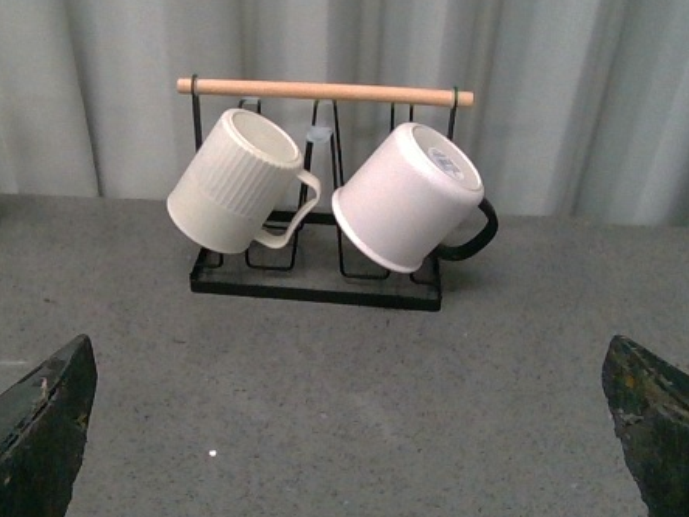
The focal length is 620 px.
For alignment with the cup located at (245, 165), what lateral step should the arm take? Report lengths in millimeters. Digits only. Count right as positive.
-40
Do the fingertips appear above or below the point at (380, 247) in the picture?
below
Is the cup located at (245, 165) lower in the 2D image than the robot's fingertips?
no
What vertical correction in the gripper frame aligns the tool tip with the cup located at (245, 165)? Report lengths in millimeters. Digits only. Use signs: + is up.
-136
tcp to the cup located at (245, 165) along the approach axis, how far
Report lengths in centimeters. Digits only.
35.2
